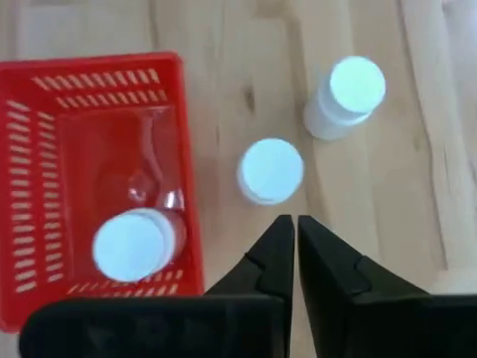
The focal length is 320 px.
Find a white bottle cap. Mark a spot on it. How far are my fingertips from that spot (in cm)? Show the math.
Where the fingertips would meet: pixel (302, 231), depth ≈ 10.9 cm
White bottle cap: pixel (271, 164), depth ≈ 18.7 cm
Forward = object depth − fingertip depth = 18.7 − 10.9 = 7.8 cm
Right of the fingertips ≈ -1.0 cm
Down from the fingertips ≈ -2.5 cm
Distance = √(forward² + right² + down²) = √(7.8² + (-1.0)² + (-2.5)²) = 8.3 cm
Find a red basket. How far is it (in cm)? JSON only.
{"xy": [42, 92], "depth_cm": 21.3}
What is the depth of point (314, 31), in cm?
27.4
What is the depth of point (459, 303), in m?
0.035
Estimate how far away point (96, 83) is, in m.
0.214
